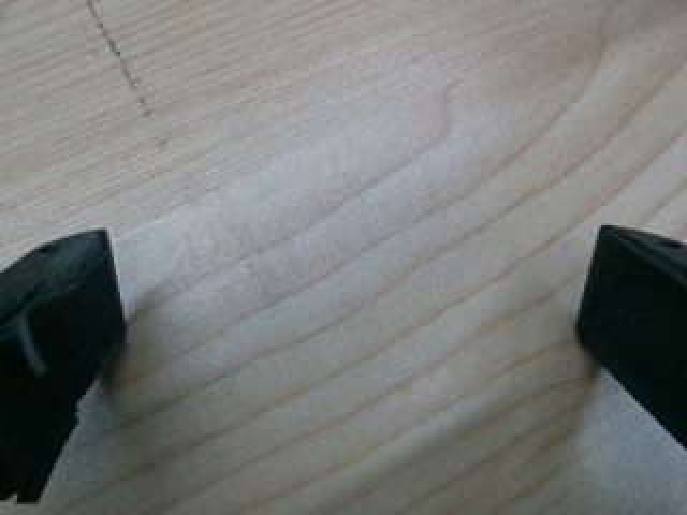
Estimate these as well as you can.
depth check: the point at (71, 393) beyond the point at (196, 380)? No
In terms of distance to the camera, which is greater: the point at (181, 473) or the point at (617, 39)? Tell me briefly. The point at (617, 39) is further.
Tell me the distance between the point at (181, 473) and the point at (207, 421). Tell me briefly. Around 1.0 cm.
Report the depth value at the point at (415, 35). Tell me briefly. It's 13.3 cm away.
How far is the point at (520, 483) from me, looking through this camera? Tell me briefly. I'd say 9.1 cm.
